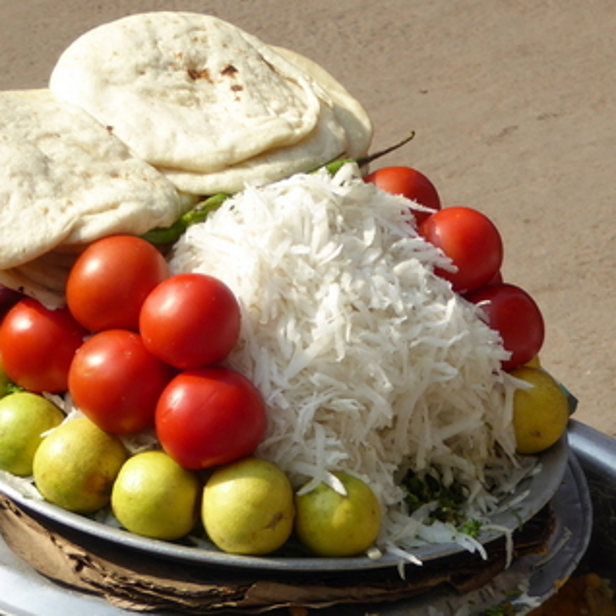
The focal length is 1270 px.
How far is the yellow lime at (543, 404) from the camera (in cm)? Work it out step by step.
Opposite edges: (529, 364), (534, 454)
True span ~ 16.3 cm
Span in pixels = sqrt((534 - 529)**2 + (454 - 364)**2) = 90 px
Distance from the camera = focal length * true span / span in pixels = 1270 * 16.3 / 90 = 230.0 cm
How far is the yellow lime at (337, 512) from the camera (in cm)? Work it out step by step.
Opposite edges: (295, 514), (382, 514)
True span ~ 13.4 cm
Span in pixels = 382 - 295 = 87 px
Distance from the camera = focal length * true span / span in pixels = 1270 * 13.4 / 87 = 195.6 cm
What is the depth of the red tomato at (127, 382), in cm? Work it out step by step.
Opposite edges: (68, 373), (174, 373)
True span ~ 16.5 cm
Span in pixels = 174 - 68 = 106 px
Distance from the camera = focal length * true span / span in pixels = 1270 * 16.5 / 106 = 197.7 cm
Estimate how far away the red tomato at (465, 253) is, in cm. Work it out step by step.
Opposite edges: (446, 208), (488, 284)
True span ~ 15.8 cm
Span in pixels = sqrt((488 - 446)**2 + (284 - 208)**2) = 87 px
Distance from the camera = focal length * true span / span in pixels = 1270 * 15.8 / 87 = 230.6 cm
